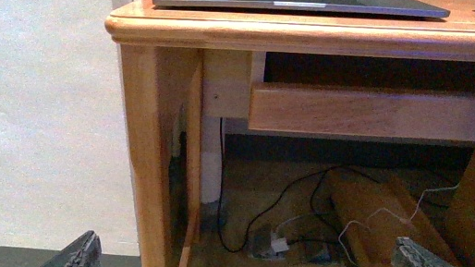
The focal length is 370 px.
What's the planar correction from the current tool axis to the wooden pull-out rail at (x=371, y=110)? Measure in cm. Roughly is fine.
Right by 14 centimeters, then down by 6 centimeters
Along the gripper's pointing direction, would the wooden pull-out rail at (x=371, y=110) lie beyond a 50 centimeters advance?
No
